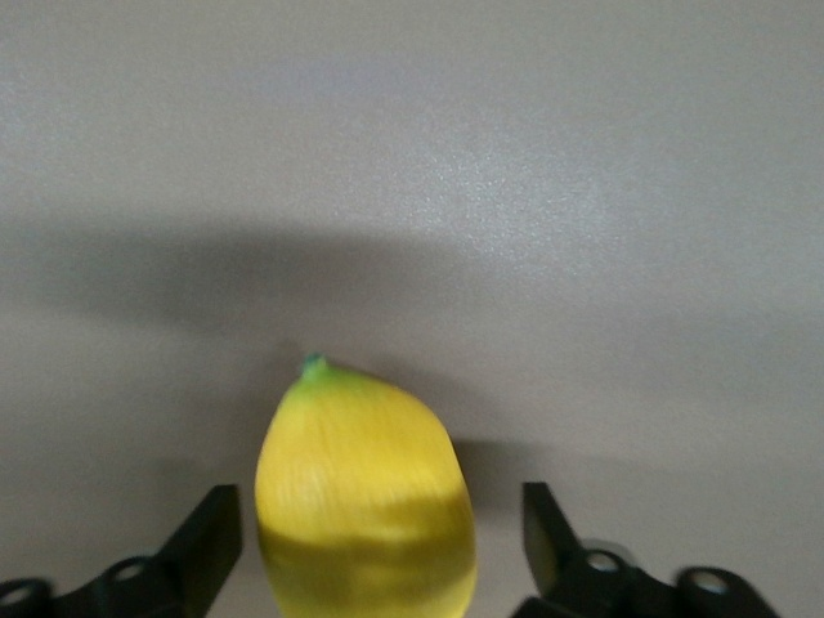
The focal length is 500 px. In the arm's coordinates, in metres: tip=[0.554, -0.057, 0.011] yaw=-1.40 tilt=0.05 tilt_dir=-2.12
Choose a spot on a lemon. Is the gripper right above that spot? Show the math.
Lemon: at (365, 502)
Going straight down, the gripper lands at: (382, 492)
Offset right in the picture ≈ -0.003 m
Offset up in the picture ≈ 0.020 m
Picture right, in the arm's axes = (cos(yaw), sin(yaw)) = (cos(-1.40), sin(-1.40)) = (0.170, -0.985)
Picture up, in the arm's axes = (-sin(yaw), cos(yaw)) = (0.985, 0.170)
Move = offset right · picture right + offset up · picture up = -0.003 · (0.170, -0.985) + 0.020 · (0.985, 0.170) = (0.019, 0.006) m
Goal = tip + move = (0.554, -0.057) + (0.019, 0.006) = (0.573, -0.051) m
Length of the move = √(0.019² + 0.006²) = 0.01992 m
Lined up (within 0.02 m)? 0.01992 < 0.02, so yes
